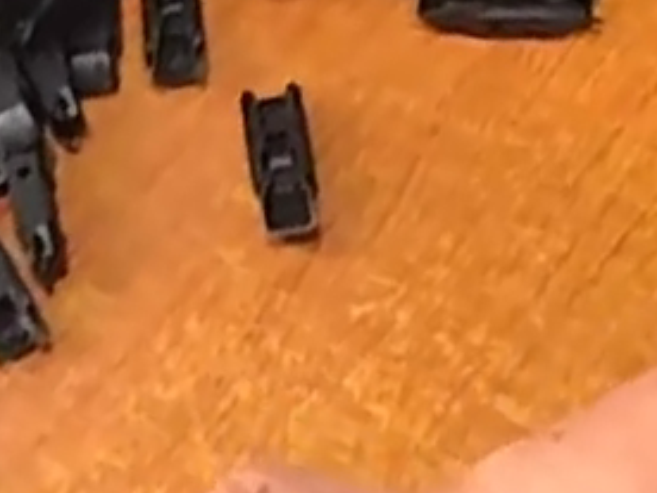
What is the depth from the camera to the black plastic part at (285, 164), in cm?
50.4
